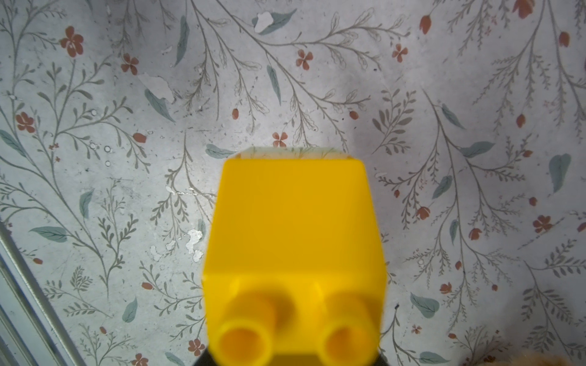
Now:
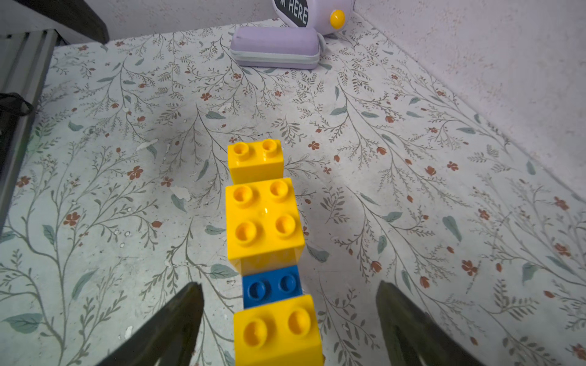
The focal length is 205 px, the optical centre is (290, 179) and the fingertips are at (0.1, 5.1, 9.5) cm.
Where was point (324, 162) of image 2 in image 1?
[399, 33]
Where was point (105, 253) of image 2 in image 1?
[92, 173]
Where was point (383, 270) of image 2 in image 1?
[430, 218]
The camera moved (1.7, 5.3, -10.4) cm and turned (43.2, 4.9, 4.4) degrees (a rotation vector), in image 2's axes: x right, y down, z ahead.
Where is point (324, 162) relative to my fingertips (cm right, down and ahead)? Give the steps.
In image 1: (399, 33)
Lens distortion: small, but non-square pixels can throw off triangulation
Depth ≈ 30.6 cm
Right of the camera = (x - centre x) × depth / focal length = (324 - 290) × 30.6 / 205 = 5.1 cm
Down from the camera = (y - centre y) × depth / focal length = (162 - 179) × 30.6 / 205 = -2.5 cm
From the fingertips = (right, down, depth) - fingertips = (5.1, -2.5, 30.6) - (0.1, 5.1, 9.5) = (5.0, -7.6, 21.1) cm
Between the fingers? no
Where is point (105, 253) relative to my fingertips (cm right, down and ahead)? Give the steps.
In image 1: (92, 173)
Lens distortion: small
Corrected for the turn = (92, 173) rotated by (-43.2, -4.9, -4.4) degrees = (-32, 403)
Shift in y = 403 - 253 = 150 px
Pixels from centre = 403 - 179 = 224 px
Depth = (focal length × move down - pixels from centre × move ahead) / shift = (205 × 5.3 - 224 × (-10.4)) / 150 = (1086.5 - (-2329.6)) / 150 = 3416.1 / 150 = 22.8 cm
Right of the camera ≈ -20.7 cm
Down from the camera ≈ 7.8 cm
From the fingertips = (right, down, depth) - fingertips = (-20.7, 7.8, 22.8) - (0.1, 5.1, 9.5) = (-20.8, 2.7, 13.3) cm
Between the fingers? no
